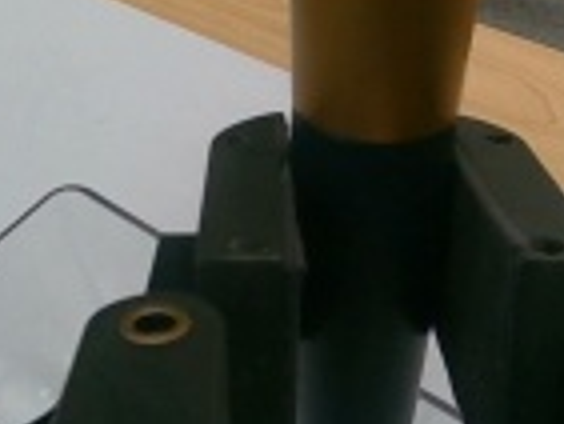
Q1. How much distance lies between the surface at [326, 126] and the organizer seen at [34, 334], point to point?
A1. 170 millimetres

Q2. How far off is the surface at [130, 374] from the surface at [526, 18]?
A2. 1447 millimetres

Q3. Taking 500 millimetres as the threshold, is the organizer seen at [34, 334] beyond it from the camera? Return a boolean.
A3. false

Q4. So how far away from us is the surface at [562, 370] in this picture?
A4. 77 millimetres

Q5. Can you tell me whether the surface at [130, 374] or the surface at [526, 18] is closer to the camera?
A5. the surface at [130, 374]

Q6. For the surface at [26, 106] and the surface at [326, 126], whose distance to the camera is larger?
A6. the surface at [26, 106]

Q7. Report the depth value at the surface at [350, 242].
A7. 92 millimetres

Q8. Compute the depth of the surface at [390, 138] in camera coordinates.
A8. 86 millimetres

